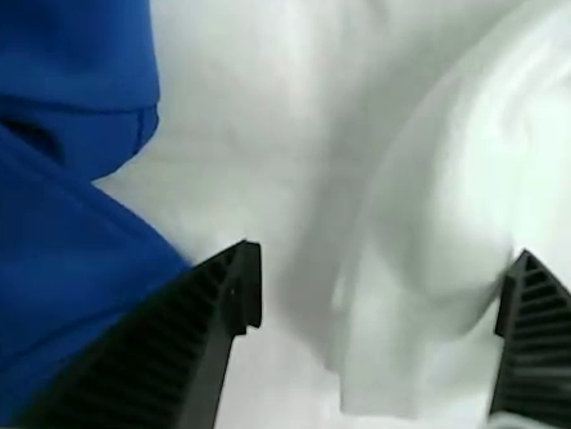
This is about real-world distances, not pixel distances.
**Point (536, 310) from point (266, 71), distance? Answer in a sentence.**
From point (536, 310) to point (266, 71) it is 0.075 m.

**Which has the larger distance to the camera, point (536, 310) or point (266, 71)? Answer in a sentence.**
Of the pair point (536, 310) and point (266, 71), the one farther out is point (266, 71).

**Point (371, 424) is how far from point (60, 152)? Answer in a sentence.**
A string stretched from point (60, 152) to point (371, 424) would measure 0.108 m.

**Camera-wise, point (371, 424) or point (315, 76), which is closer? Answer in a sentence.**
Between point (371, 424) and point (315, 76), the lens is nearest to point (315, 76).

